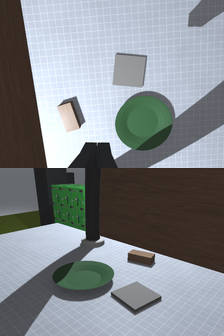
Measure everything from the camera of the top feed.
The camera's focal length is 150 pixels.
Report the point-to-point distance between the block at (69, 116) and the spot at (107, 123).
Roughly 110 mm.

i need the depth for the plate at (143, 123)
Roughly 437 mm.

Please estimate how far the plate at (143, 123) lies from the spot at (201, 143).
Roughly 184 mm.

